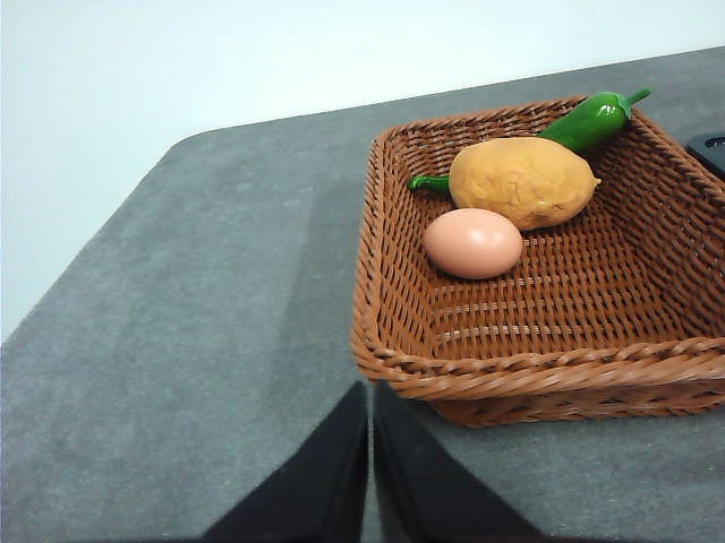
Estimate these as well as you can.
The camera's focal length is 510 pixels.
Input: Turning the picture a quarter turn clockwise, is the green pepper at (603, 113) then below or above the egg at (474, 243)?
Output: below
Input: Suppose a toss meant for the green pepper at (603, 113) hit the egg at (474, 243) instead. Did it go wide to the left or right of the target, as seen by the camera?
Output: left
